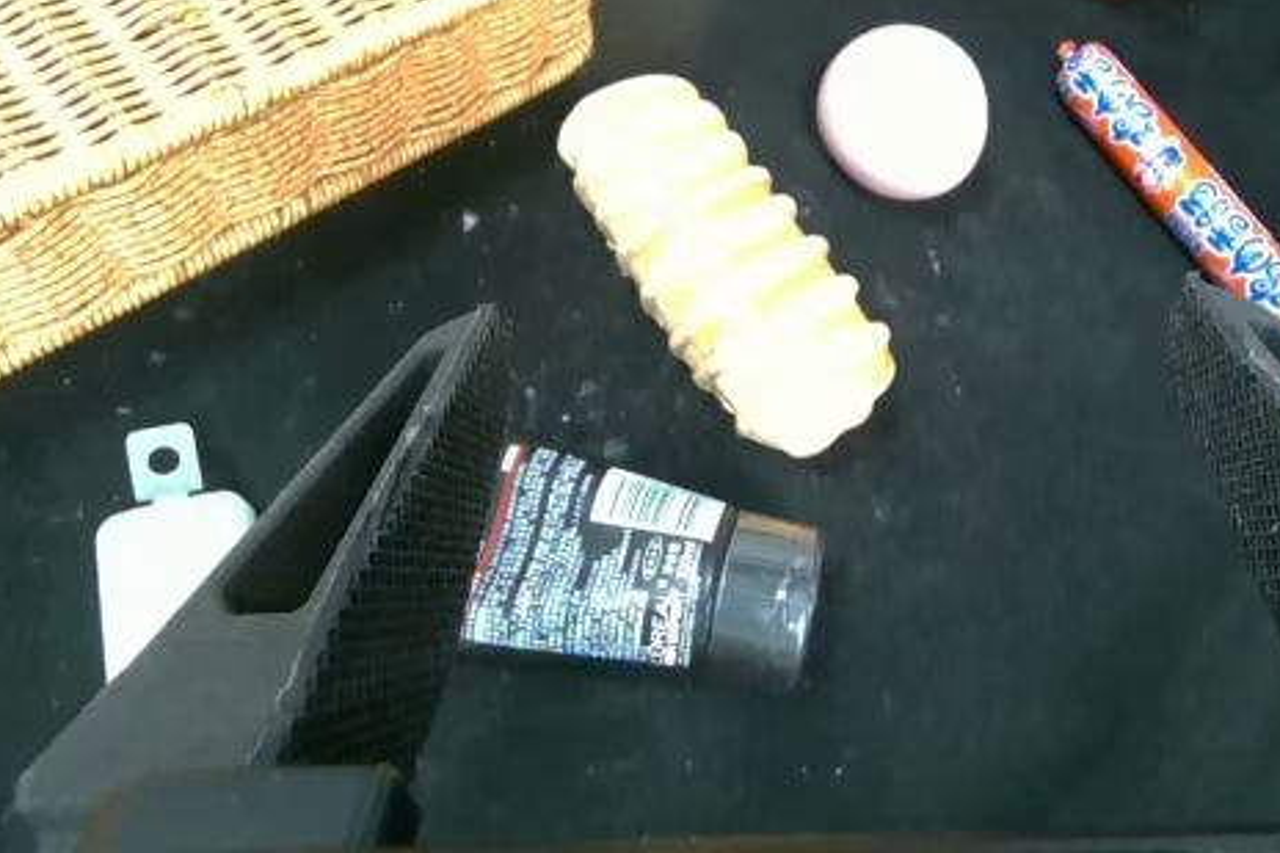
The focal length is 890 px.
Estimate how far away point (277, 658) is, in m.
0.07
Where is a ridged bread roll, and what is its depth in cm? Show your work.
Position in the image: (748, 299)
Endpoints: (593, 95), (849, 428)
Apparent span = √((849 - 593)² + (428 - 95)²) = 420 px
Real span ≈ 14.3 cm
Distance from the camera = focal length · real span / apparent span = 890 · 14.3 / 420 = 30.3 cm
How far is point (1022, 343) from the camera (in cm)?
35.3
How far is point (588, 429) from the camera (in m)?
0.29
